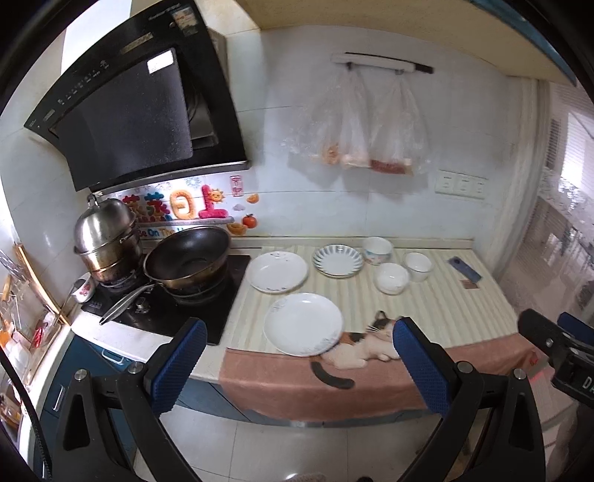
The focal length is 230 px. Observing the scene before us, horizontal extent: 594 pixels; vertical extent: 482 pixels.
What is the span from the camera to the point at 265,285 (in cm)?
73.2

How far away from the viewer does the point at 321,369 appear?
481 millimetres

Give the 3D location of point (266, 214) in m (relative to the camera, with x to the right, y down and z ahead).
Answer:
(-0.121, -0.135, 0.839)

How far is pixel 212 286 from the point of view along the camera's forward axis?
0.648 metres

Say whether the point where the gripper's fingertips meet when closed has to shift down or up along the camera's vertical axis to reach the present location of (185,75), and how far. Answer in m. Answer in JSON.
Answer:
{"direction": "up", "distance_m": 0.461}

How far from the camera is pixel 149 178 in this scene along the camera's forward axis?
25.89 inches

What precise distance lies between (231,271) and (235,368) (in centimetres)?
38.0

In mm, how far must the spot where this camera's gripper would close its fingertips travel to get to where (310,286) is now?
595

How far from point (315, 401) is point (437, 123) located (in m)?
0.905

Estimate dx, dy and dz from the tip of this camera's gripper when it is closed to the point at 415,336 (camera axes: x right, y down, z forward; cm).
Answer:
(5.6, 0.6, -3.9)

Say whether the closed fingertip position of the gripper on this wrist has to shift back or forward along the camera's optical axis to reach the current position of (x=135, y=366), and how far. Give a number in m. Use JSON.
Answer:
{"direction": "back", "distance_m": 0.063}

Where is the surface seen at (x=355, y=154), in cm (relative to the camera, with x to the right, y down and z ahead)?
(16.0, -27.1, 58.3)

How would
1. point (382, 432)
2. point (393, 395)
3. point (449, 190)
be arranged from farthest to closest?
point (382, 432) → point (449, 190) → point (393, 395)

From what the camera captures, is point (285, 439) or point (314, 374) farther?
point (285, 439)

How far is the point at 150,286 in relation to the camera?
53.7cm

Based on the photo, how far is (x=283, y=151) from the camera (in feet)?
2.267

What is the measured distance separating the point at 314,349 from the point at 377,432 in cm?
85.3

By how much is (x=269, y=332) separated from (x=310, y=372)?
0.520 feet

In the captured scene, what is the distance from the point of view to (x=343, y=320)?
23.70 inches

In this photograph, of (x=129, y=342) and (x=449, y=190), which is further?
(x=449, y=190)

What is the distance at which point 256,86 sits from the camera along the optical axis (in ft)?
1.835

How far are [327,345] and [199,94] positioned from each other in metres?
0.723

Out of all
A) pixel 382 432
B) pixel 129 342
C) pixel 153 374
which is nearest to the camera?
pixel 153 374

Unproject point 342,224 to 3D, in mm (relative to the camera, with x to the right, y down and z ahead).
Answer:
(168, -98, 841)

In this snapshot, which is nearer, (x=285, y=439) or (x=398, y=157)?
(x=398, y=157)

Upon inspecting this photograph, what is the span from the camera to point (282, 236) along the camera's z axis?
0.891m

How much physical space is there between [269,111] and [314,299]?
23.41 inches
